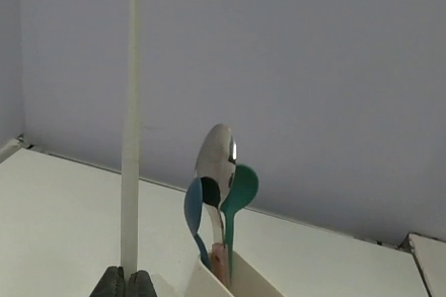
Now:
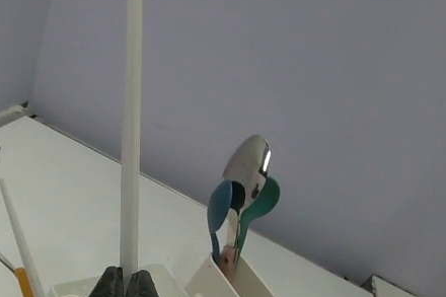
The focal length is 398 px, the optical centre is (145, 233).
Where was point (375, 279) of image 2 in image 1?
[413, 237]
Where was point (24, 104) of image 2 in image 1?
[20, 137]
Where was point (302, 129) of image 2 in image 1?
[297, 98]
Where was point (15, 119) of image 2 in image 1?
[13, 153]
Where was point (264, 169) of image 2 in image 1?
[233, 157]
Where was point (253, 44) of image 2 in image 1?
[226, 23]
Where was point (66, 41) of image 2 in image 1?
[45, 66]
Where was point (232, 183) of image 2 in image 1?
[201, 180]
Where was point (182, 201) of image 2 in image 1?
hidden
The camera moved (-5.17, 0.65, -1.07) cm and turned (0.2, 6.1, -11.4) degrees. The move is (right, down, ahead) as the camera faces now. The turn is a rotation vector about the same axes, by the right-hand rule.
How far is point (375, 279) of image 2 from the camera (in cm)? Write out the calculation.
Match in image 1: (413, 237)
Lens distortion: small
Corrected for the turn = (413, 237) rotated by (-0.2, -6.1, 11.4) degrees = (350, 284)
Parallax in x = 350 - 375 = -25 px
Pixels from centre = 350 - 145 = 205 px
Depth = (focal length * move right - pixels from centre * move ahead) / parallax = (398 * (-5.17) - 205 * (-1.07)) / (-25) = (-2057.66 - (-219.35)) / (-25) = -1838.31 / (-25) = 73.5 cm
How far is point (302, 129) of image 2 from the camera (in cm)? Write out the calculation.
Match in image 1: (297, 98)
Lens distortion: small
Corrected for the turn = (297, 98) rotated by (-0.2, -6.1, 11.4) degrees = (273, 132)
Parallax in x = 273 - 302 = -29 px
Pixels from centre = 273 - 145 = 128 px
Depth = (focal length * move right - pixels from centre * move ahead) / parallax = (398 * (-5.17) - 128 * (-1.07)) / (-29) = (-2057.66 - (-136.96)) / (-29) = -1920.7 / (-29) = 66.2 cm
